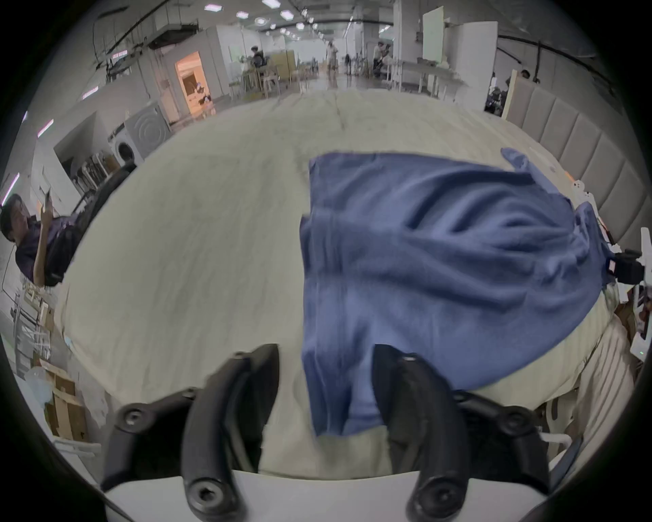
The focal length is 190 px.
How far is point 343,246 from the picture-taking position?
18.5 cm

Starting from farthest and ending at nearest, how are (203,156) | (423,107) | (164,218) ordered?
(423,107)
(203,156)
(164,218)

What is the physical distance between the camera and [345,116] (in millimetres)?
382

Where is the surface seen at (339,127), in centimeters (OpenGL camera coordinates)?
(2.7, 27.3, -33.3)

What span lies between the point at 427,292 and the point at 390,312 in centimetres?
4.2

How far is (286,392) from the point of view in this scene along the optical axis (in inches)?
4.45

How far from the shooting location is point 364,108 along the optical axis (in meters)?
0.428

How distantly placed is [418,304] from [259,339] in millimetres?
134

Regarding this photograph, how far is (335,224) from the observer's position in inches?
7.76

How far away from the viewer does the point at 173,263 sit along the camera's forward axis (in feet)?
0.585

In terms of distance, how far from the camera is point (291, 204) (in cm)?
20.8

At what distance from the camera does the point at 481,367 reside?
115 mm

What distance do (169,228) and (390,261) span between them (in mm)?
287

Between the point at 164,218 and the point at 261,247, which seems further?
the point at 164,218

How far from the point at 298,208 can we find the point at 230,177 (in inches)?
6.02

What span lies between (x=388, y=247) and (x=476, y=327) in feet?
0.379

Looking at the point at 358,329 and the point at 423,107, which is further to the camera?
the point at 423,107

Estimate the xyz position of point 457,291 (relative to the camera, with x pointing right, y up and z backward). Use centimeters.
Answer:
(12.3, -2.7, -15.3)

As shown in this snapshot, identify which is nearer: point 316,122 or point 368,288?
point 368,288

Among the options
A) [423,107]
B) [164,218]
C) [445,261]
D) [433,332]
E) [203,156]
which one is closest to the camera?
[433,332]

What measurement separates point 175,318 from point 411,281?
0.224 metres

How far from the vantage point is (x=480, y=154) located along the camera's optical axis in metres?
0.284

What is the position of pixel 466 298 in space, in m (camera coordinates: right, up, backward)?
(0.132, -0.035, -0.150)
